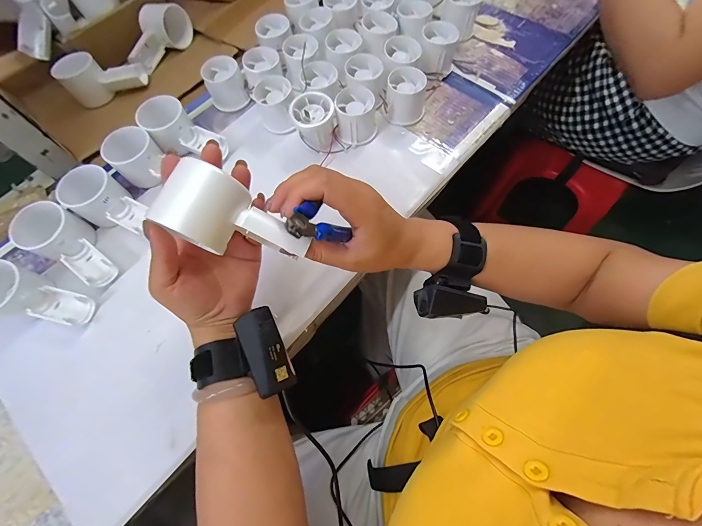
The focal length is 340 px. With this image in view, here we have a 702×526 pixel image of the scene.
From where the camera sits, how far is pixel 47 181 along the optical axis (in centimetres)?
47.2

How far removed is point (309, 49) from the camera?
48.3 cm

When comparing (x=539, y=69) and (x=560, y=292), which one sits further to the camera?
(x=539, y=69)

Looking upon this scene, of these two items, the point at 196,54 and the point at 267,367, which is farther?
the point at 196,54

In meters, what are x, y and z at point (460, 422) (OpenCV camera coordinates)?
(0.080, 0.117, 0.247)

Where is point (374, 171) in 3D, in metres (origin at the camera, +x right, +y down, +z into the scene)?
(0.030, -0.119, 0.438)

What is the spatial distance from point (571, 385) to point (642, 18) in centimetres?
51.7

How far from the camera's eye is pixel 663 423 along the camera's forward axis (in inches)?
6.83

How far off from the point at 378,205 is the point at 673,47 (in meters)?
0.489

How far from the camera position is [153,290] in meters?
0.273

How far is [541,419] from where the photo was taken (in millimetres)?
217

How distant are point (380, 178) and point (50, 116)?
513 mm

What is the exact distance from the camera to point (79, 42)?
19.41 inches

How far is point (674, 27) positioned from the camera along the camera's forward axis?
16.72 inches

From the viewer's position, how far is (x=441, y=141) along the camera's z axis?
1.502ft

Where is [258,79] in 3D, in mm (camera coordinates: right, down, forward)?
(-126, -252, 460)

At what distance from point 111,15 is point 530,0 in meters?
0.671

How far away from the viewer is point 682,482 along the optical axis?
0.482 ft

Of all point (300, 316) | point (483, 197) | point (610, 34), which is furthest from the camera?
point (483, 197)

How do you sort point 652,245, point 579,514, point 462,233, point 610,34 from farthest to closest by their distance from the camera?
point 652,245 → point 610,34 → point 462,233 → point 579,514

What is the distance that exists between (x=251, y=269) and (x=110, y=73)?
440 mm

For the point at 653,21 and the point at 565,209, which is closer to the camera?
the point at 653,21

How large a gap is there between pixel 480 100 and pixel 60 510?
680mm
